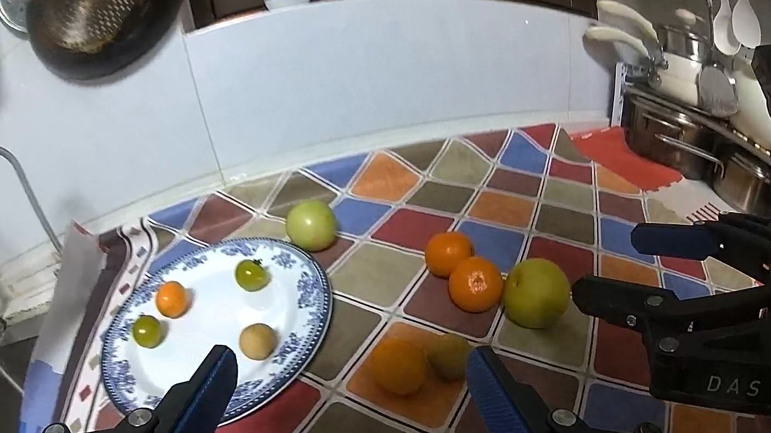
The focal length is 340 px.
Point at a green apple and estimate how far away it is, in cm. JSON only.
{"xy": [311, 225], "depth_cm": 31.1}
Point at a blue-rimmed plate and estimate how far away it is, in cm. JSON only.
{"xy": [311, 302], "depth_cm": 25.9}
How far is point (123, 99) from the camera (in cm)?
31.0
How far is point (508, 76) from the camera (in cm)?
41.8
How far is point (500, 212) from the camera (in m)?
0.342
